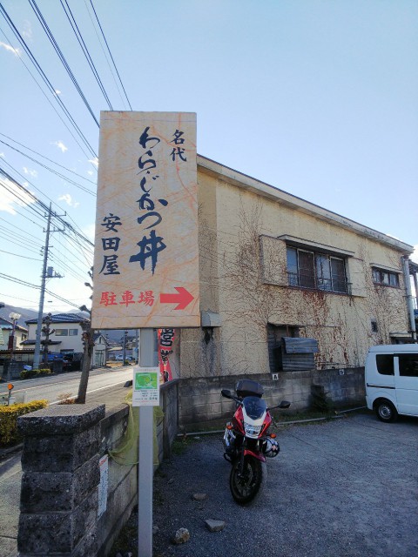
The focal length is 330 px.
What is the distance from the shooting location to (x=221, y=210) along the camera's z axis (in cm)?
992

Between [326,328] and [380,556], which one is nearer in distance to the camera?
[380,556]

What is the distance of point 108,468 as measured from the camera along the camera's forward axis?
303cm

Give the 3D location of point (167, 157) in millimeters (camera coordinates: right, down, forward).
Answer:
(-480, -1411, 3805)

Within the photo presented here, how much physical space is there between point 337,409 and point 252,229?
611 cm

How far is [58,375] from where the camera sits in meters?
27.8

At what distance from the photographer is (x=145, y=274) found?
346 centimetres

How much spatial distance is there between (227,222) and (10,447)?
25.2ft

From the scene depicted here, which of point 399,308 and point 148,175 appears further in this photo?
point 399,308

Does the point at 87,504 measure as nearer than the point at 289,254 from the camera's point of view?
Yes

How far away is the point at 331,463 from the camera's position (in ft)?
18.5

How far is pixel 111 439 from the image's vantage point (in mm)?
3223

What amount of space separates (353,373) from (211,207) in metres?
7.14

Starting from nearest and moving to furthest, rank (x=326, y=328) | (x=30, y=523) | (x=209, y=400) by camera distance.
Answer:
(x=30, y=523) < (x=209, y=400) < (x=326, y=328)

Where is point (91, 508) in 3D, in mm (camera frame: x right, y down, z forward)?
(-885, 1740, 2475)

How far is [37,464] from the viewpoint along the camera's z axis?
87.8 inches

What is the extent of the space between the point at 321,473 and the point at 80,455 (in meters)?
4.33

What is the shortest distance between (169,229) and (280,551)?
343 cm

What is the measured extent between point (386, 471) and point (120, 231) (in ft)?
18.1

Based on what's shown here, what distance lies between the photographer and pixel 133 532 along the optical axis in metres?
3.41

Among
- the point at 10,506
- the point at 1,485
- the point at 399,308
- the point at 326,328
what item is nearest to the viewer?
the point at 10,506

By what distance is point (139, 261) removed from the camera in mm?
3490

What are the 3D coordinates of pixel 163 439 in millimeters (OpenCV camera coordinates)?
(-785, 2758, 5625)
